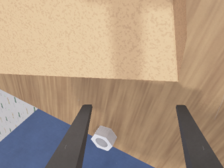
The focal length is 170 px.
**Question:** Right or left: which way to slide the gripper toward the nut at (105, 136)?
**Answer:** Left

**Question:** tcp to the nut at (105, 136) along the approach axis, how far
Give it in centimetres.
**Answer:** Roughly 3 cm

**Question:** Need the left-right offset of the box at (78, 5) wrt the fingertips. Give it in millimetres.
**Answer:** Left: 30 mm

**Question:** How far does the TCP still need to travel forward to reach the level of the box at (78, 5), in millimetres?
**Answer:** Roughly 14 mm

